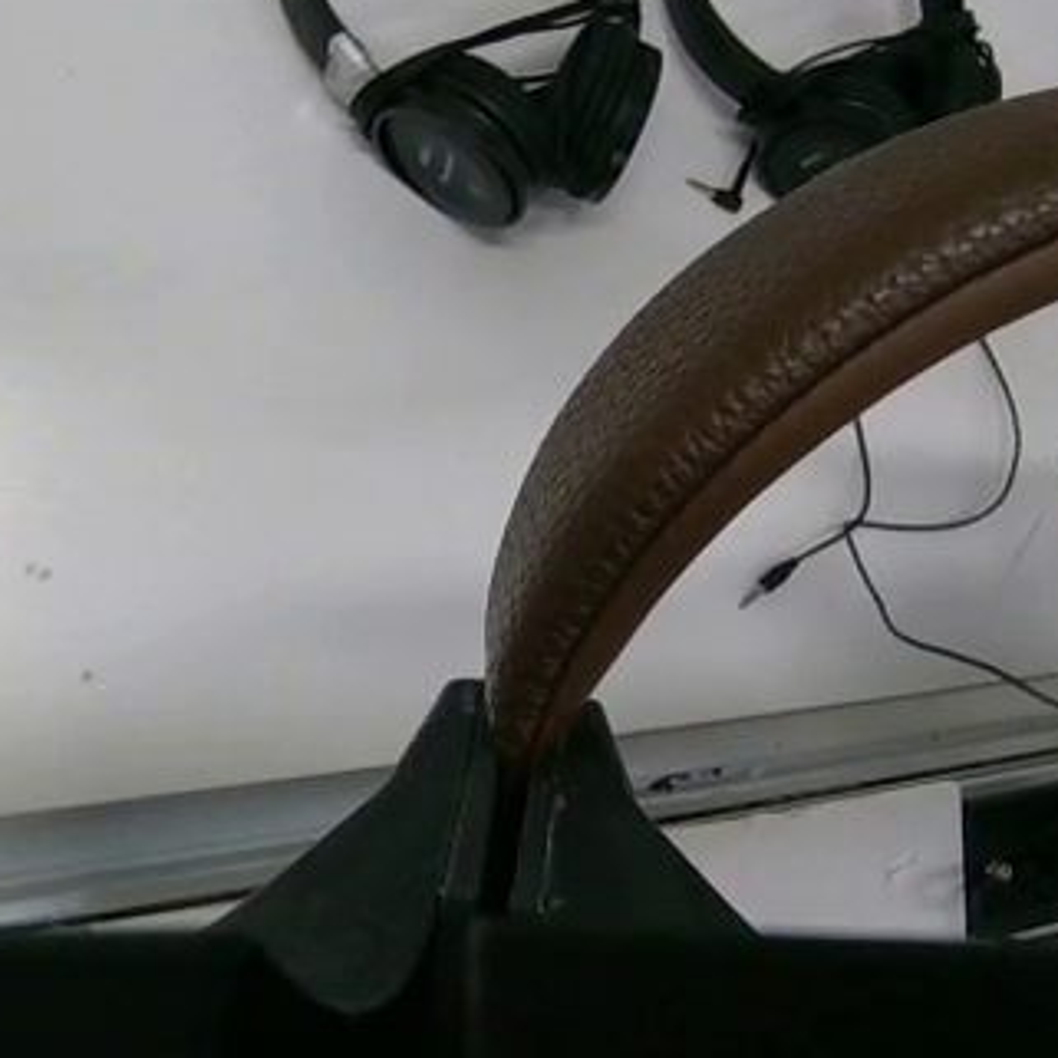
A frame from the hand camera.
Operator: Given that the brown headband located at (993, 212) won't move, must the ear cup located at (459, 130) go left or right to reach it?
Robot: right
Operator: Would the robot find the ear cup too wide for its fingers, which open to 13 cm? Answer yes or no.
Robot: No.
Operator: is the ear cup farther from the camera than the brown headband or closer? one word please
Robot: farther
